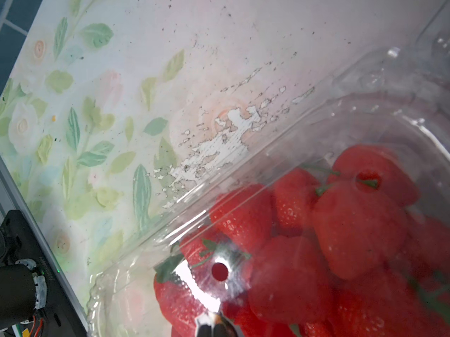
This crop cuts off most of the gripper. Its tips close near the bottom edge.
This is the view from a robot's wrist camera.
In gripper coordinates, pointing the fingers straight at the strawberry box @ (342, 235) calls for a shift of 2.4 inches to the right and 1.0 inches up.
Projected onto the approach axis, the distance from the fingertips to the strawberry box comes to 1.1 inches.
